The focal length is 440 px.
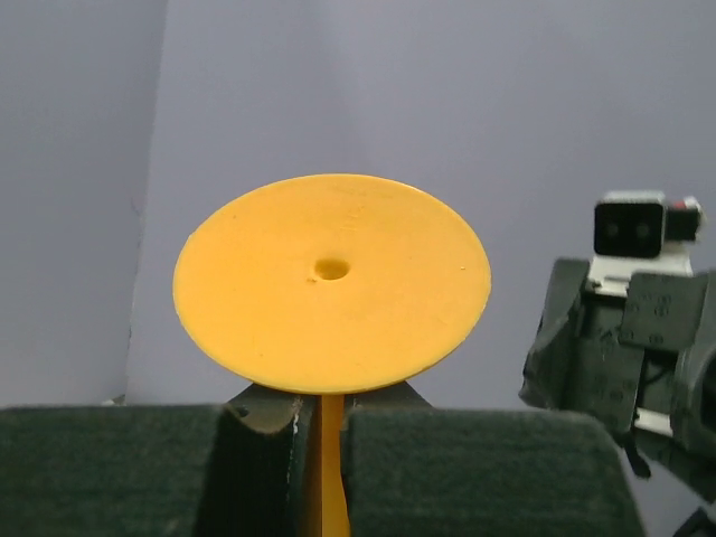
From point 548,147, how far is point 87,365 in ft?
2.838

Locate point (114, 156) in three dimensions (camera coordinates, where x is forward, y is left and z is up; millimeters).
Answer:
(720, 410, 196)

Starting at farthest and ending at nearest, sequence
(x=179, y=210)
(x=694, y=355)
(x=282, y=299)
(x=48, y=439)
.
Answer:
(x=179, y=210) → (x=694, y=355) → (x=282, y=299) → (x=48, y=439)

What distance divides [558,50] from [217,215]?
602mm

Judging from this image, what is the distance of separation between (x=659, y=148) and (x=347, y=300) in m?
0.618

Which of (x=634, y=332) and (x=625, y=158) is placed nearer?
(x=634, y=332)

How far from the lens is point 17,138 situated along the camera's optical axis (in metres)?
0.565

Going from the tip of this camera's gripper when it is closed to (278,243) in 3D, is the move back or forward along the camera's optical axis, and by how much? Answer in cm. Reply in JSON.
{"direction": "back", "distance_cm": 3.7}

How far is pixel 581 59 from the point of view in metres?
0.559

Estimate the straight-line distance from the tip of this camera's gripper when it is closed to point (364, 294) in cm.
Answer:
5.0

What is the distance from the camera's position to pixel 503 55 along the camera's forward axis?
583 millimetres

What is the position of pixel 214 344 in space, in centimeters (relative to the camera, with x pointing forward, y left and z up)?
(9.3, 3.1, -1.5)

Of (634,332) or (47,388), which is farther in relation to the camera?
(47,388)

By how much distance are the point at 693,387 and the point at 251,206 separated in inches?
8.74

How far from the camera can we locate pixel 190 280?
10.3 centimetres

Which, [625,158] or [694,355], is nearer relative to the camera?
[694,355]

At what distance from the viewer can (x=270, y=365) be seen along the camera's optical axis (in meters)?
0.089

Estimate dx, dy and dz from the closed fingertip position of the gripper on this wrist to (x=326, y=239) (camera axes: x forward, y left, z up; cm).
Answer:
(-3.7, 0.2, 2.8)

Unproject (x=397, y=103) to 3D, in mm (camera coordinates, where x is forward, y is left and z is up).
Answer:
(636, -52, 248)

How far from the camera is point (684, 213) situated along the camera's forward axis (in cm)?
27.7

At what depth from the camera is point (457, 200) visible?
640 mm

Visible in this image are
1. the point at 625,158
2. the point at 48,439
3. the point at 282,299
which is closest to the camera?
the point at 48,439

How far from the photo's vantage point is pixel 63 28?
0.573m

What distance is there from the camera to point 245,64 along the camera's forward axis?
0.694 m

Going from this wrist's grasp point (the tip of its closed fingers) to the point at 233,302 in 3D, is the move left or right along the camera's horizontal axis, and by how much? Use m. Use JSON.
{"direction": "left", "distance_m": 0.023}

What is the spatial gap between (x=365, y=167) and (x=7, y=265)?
0.528 metres

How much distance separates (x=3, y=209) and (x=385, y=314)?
27.08 inches
